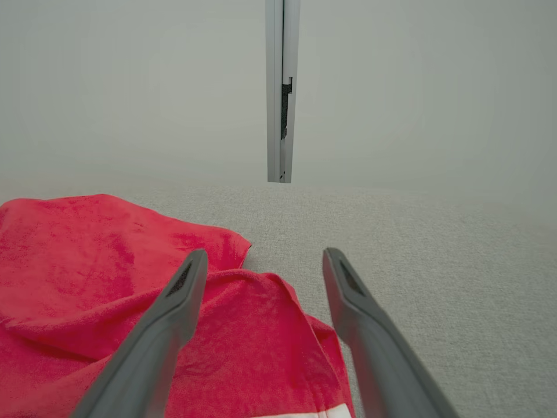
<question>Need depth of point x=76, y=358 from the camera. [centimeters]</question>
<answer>~17.3 centimeters</answer>
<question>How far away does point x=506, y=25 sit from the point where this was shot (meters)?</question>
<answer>~0.485 meters</answer>
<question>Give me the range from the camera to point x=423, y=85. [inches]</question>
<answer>~21.1 inches</answer>
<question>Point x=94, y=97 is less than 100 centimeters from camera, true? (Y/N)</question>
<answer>Y</answer>
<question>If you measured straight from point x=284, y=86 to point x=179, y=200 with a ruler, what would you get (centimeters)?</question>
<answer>~32.3 centimeters</answer>
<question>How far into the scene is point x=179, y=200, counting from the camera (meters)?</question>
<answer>~0.374 meters</answer>
